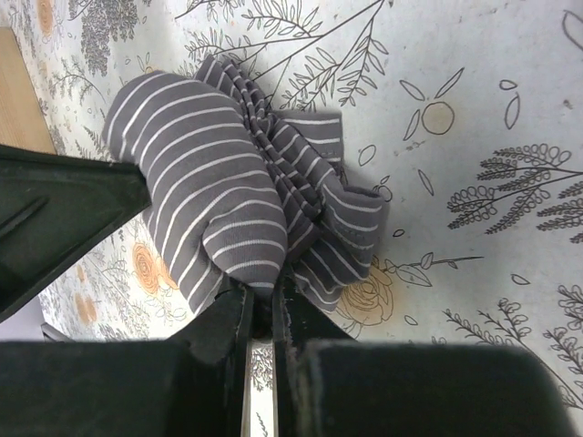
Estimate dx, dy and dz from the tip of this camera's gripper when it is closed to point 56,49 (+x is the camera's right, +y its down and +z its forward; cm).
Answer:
(-18.8, -16.2, 17.0)

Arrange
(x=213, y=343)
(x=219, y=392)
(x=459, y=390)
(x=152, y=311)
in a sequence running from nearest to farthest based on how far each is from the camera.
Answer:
(x=459, y=390) → (x=219, y=392) → (x=213, y=343) → (x=152, y=311)

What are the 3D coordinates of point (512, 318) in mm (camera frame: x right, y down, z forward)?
(60, 27, 110)

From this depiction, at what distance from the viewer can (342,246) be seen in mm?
140

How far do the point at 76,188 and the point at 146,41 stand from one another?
12.0cm

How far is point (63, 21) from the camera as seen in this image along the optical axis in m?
0.294

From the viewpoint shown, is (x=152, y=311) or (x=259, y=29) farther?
(x=152, y=311)

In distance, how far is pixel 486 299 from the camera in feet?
0.374

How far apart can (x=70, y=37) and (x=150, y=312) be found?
219mm

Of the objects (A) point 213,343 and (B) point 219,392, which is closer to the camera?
(B) point 219,392

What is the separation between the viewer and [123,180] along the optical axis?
13.6 centimetres

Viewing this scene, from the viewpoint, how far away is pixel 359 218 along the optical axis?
133 mm

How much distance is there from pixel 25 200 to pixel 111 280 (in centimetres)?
22.7

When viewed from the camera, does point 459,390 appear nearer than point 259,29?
Yes

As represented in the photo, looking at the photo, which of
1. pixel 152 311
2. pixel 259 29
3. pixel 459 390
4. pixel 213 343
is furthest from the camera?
pixel 152 311

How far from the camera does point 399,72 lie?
118 mm

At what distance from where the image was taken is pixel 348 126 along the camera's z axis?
134 millimetres

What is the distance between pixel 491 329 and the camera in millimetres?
115

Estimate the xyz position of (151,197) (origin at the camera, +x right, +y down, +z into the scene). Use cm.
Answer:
(-5.0, -0.8, 13.8)

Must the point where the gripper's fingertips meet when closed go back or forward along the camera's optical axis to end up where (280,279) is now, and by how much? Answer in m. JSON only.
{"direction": "back", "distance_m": 0.024}

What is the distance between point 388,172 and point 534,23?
0.052 metres

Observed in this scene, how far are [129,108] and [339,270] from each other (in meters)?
0.093

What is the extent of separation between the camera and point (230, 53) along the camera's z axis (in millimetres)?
168

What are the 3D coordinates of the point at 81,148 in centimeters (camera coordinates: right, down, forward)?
(-17.8, -5.9, 32.3)

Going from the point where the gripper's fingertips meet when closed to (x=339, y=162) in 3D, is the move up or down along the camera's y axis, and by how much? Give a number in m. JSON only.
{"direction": "up", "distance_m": 0.040}

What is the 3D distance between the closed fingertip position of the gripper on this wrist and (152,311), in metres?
0.173
